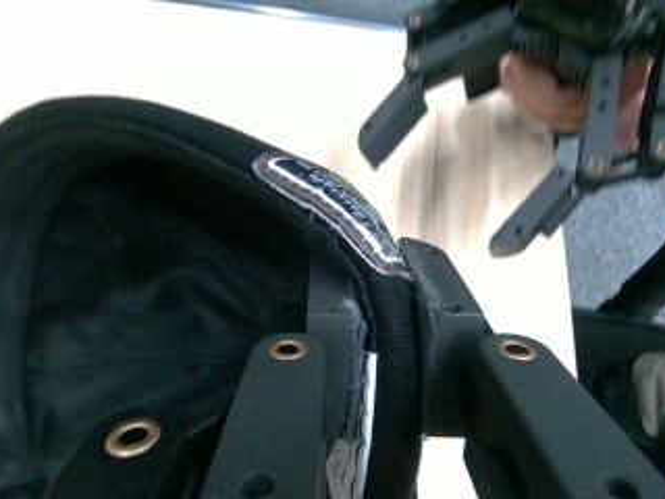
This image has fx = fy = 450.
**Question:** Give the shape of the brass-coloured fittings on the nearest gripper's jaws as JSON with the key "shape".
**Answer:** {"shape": "round"}

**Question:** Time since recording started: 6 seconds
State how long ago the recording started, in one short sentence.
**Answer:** The recording started 6 seconds ago.

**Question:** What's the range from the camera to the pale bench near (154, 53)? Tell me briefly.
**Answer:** The range from the camera to the pale bench near (154, 53) is 314 millimetres.

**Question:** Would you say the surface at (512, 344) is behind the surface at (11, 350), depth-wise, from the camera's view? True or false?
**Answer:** false

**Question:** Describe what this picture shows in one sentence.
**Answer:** A dark gripper pinches the edge of a black fabric item with a sewn-on label above a pale wooden surface, while a hand and another gripper are visible at the upper right.

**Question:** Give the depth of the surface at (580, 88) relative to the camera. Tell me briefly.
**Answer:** From where the picture was taken, the surface at (580, 88) is about 215 millimetres away.

